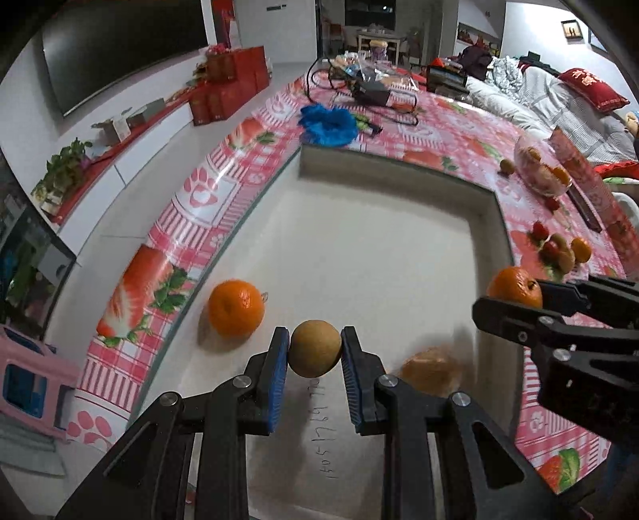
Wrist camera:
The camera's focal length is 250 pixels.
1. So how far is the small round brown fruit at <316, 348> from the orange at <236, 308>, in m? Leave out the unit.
0.055
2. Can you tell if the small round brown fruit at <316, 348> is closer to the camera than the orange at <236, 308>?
Yes.
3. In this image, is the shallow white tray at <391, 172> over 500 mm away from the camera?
No.
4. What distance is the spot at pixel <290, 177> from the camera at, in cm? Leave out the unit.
22.3
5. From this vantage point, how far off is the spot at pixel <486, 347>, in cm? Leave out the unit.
13.7
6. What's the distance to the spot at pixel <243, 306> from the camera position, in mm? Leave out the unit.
133
